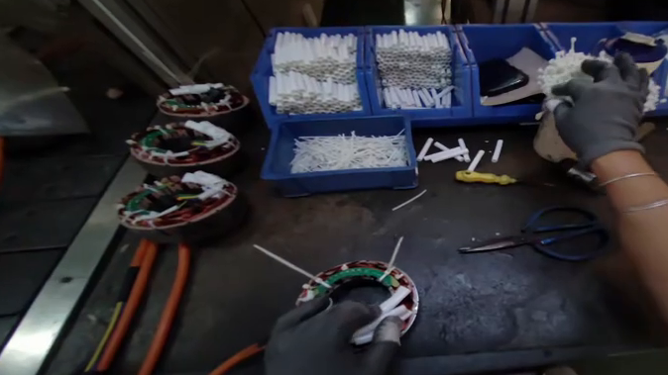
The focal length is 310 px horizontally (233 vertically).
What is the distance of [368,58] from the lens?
20.26 inches

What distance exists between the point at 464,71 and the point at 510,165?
0.20 m

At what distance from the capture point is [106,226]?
1.842ft

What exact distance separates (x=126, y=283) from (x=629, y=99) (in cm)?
62.2

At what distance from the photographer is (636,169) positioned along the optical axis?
227 millimetres

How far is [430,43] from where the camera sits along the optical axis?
541mm

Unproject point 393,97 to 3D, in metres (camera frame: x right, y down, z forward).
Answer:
(0.106, -0.219, 0.590)

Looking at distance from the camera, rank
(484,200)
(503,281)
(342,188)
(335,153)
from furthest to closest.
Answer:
1. (335,153)
2. (342,188)
3. (484,200)
4. (503,281)

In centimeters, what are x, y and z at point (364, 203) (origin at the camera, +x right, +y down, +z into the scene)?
(4.2, 3.0, 46.4)

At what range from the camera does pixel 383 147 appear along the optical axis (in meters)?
0.50

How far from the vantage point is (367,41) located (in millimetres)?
548

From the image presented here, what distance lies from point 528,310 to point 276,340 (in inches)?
10.02

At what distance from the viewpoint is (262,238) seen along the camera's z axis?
0.47 meters

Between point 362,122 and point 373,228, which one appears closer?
point 373,228

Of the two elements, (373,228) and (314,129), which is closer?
(373,228)

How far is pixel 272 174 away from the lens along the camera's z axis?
1.507 feet

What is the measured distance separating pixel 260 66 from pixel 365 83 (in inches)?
6.32

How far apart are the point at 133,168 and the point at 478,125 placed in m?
0.55

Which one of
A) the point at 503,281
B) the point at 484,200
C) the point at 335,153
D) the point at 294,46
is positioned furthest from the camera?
the point at 294,46

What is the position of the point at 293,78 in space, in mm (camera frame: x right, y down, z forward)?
(-51, -213, 539)

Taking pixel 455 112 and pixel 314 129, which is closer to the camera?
pixel 455 112

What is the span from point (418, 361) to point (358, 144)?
0.39m

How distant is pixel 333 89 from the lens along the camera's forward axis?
539mm
